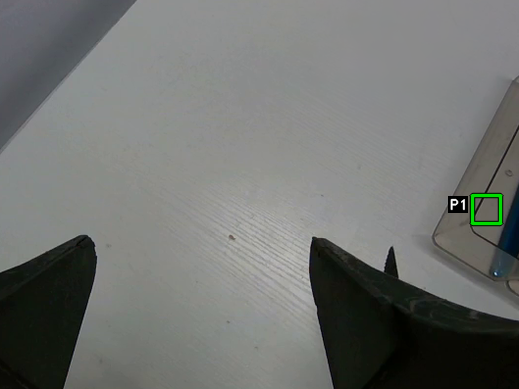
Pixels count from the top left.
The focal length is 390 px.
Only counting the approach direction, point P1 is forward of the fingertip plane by 161 mm.
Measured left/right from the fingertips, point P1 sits 281 mm to the right.
